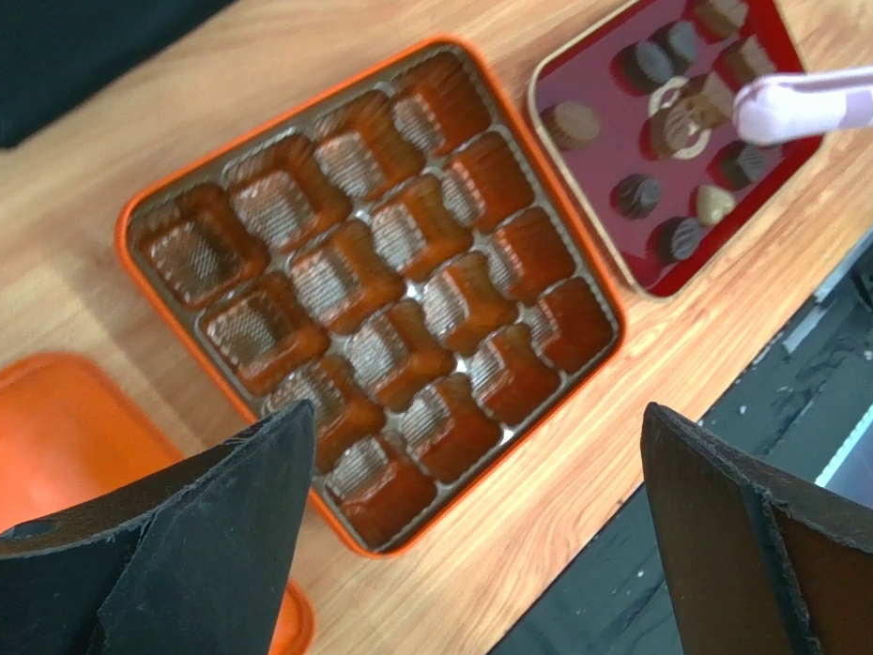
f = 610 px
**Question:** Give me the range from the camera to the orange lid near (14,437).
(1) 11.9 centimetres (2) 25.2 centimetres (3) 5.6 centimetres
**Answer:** 2

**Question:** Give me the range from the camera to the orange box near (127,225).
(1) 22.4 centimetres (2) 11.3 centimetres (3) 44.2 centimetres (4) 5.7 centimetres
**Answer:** 1

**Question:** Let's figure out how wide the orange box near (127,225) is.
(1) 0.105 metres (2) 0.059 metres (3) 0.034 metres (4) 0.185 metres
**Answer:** 4

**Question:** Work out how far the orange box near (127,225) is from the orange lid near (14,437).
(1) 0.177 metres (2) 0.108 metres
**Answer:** 2

